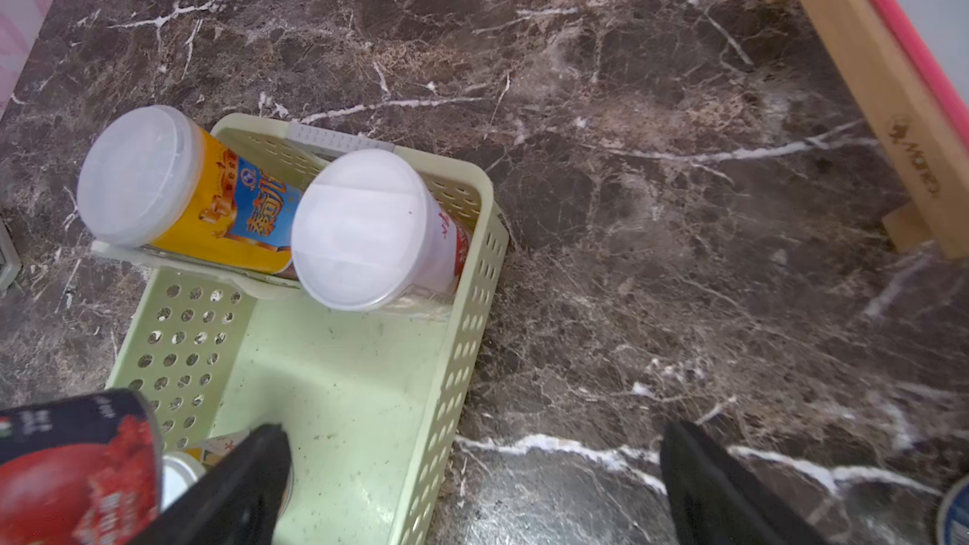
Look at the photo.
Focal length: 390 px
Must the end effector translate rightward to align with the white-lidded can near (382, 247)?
no
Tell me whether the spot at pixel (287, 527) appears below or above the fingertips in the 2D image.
In the 2D image, the spot at pixel (287, 527) is below the fingertips.
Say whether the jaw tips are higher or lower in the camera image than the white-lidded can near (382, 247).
In the camera image, the jaw tips appear lower than the white-lidded can near (382, 247).
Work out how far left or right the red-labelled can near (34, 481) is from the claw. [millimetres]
I'd say 146 millimetres to the left.
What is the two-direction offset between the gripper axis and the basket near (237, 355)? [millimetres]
The gripper should go 186 millimetres to the left and 139 millimetres down.
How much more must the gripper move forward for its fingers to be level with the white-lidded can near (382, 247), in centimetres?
Roughly 7.7 centimetres ahead of the tips.
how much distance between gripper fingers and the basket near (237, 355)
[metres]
approx 0.290 metres
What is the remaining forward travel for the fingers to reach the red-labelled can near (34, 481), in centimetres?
The red-labelled can near (34, 481) is 1.8 centimetres ahead.
